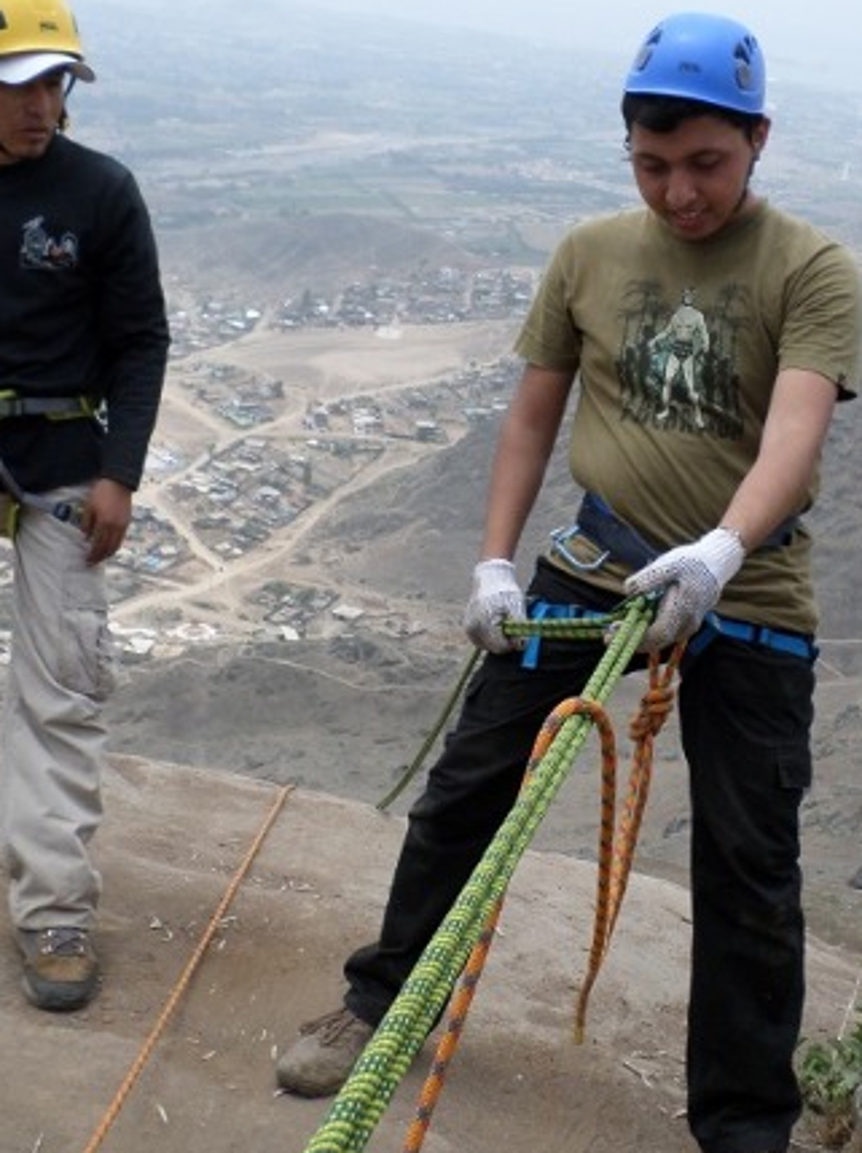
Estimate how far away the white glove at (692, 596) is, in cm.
196.0
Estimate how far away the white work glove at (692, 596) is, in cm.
196.0
